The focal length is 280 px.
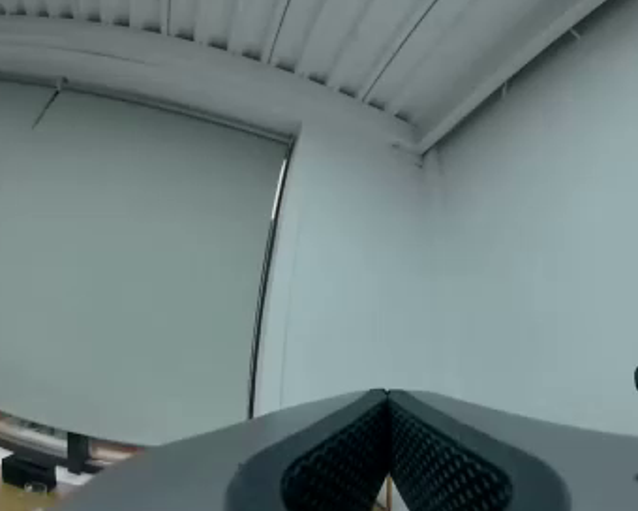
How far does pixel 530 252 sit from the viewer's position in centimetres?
115.9

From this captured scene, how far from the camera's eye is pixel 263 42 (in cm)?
161.4

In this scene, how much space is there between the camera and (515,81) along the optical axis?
54.61 inches

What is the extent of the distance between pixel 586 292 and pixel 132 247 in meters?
2.171

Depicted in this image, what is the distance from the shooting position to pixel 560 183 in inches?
40.90

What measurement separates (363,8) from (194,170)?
1353mm

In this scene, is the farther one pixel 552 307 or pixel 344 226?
pixel 344 226

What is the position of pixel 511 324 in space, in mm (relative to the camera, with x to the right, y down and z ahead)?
(950, 358, 1188)

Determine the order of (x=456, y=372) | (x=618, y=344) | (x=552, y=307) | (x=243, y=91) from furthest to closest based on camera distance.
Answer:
1. (x=243, y=91)
2. (x=456, y=372)
3. (x=552, y=307)
4. (x=618, y=344)

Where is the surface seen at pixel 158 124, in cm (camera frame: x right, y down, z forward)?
(-104.1, -80.2, 166.5)

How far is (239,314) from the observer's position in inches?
59.12

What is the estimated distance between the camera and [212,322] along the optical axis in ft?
4.744

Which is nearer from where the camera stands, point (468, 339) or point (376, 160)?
point (468, 339)

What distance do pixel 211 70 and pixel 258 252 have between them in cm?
117.0

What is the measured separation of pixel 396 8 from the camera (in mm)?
1263

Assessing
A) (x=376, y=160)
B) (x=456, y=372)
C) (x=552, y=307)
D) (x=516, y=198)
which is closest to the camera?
(x=552, y=307)

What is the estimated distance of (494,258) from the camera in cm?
137.1

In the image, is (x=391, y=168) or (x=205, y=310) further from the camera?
(x=391, y=168)

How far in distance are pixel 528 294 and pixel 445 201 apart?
94.8 centimetres

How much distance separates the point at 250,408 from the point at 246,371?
191mm

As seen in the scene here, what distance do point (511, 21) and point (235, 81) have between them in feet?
5.647

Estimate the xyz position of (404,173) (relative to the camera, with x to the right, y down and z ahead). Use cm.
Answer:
(62.6, -62.3, 201.3)

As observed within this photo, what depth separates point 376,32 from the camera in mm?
1433
